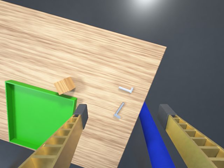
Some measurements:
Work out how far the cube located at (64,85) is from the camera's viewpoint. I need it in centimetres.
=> Roughly 30.5 centimetres.
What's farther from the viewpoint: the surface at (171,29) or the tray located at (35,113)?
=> The surface at (171,29).
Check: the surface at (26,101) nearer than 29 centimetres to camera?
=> No.
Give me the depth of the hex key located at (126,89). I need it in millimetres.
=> Roughly 321 millimetres.
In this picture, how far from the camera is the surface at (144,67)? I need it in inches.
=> Roughly 11.9 inches.
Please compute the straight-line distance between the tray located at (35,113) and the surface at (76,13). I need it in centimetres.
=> Roughly 89.8 centimetres.
